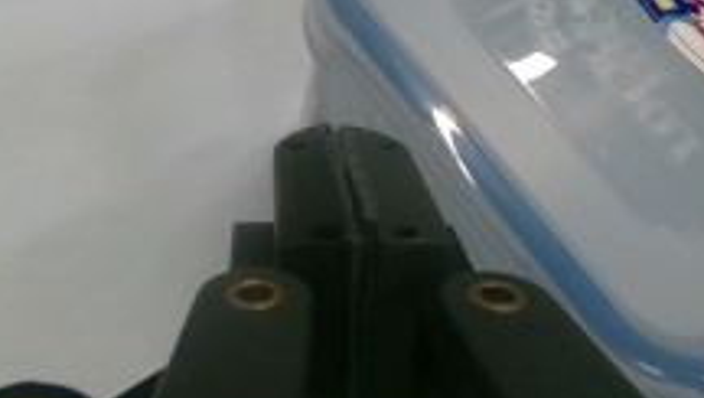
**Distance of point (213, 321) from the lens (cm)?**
7.2

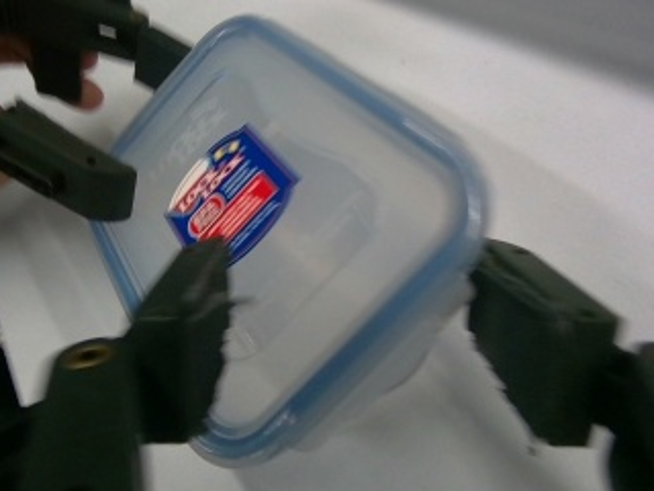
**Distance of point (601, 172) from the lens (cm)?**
14.8

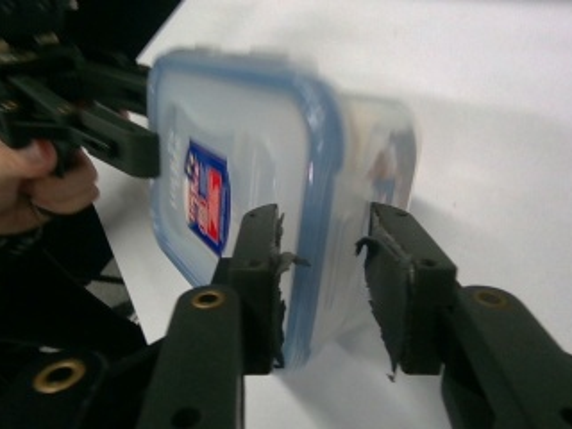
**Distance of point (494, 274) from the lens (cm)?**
13.4

